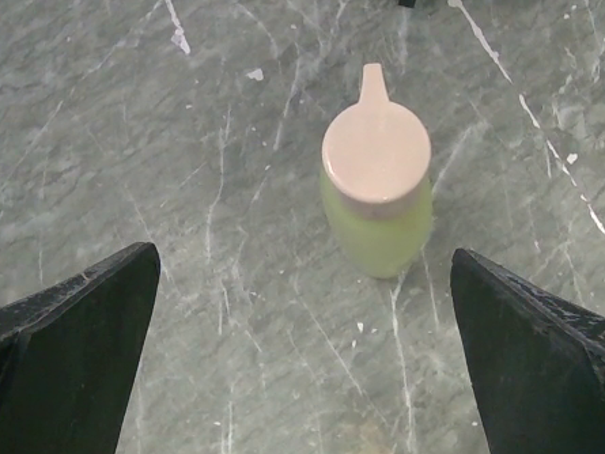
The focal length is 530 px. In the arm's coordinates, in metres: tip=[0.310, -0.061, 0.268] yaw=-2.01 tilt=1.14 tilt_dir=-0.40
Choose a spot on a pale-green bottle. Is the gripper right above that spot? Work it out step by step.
Pale-green bottle: at (377, 181)
Going straight down, the gripper lands at: (347, 306)
Offset right in the image ≈ 0.020 m
Offset up in the image ≈ 0.044 m
Image right, in the arm's axes = (cos(yaw), sin(yaw)) = (cos(-2.01), sin(-2.01)) = (-0.425, -0.905)
Image up, in the arm's axes = (-sin(yaw), cos(yaw)) = (0.905, -0.425)
Move = offset right * image right + offset up * image up = 0.020 * (-0.425, -0.905) + 0.044 * (0.905, -0.425) = (0.031, -0.037) m
Goal = tip + move = (0.310, -0.061) + (0.031, -0.037) = (0.341, -0.098) m
Length of the move = sqrt(0.031^2 + (-0.037)^2) = 0.048 m
Lined up (within 0.02 m)? 0.048 >= 0.02, so no
